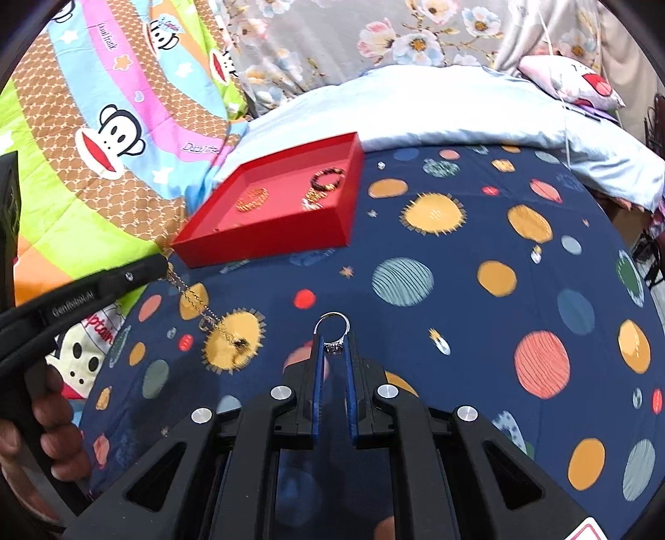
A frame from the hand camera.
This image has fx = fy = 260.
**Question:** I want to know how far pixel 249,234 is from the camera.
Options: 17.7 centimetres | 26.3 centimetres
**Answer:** 26.3 centimetres

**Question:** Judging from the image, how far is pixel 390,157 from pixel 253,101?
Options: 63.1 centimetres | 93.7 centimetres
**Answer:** 93.7 centimetres

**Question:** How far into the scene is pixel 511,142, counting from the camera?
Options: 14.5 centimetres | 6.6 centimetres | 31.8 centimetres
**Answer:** 31.8 centimetres

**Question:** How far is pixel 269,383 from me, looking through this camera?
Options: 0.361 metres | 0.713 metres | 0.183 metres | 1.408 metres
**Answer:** 0.183 metres

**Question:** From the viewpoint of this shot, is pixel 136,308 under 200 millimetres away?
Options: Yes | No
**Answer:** No

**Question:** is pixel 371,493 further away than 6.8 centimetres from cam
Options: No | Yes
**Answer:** Yes

